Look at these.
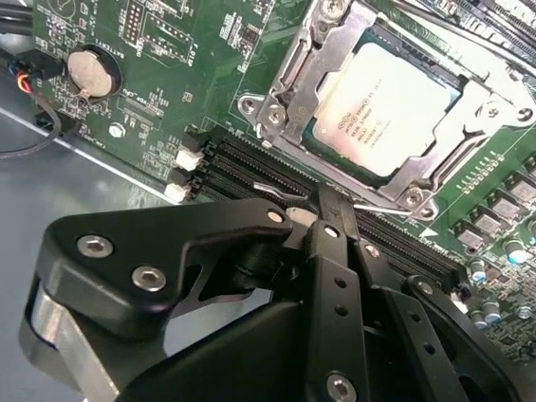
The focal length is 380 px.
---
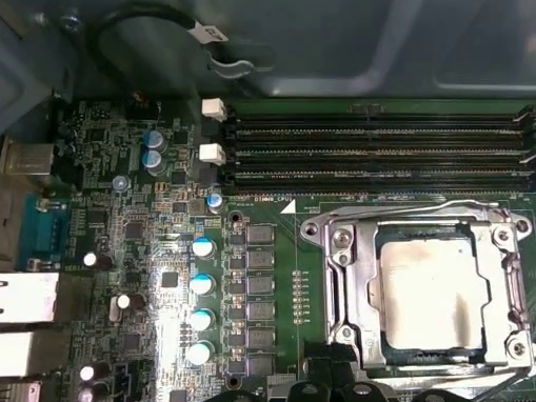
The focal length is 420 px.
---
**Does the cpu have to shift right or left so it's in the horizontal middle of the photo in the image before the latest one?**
left

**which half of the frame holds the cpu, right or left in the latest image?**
right

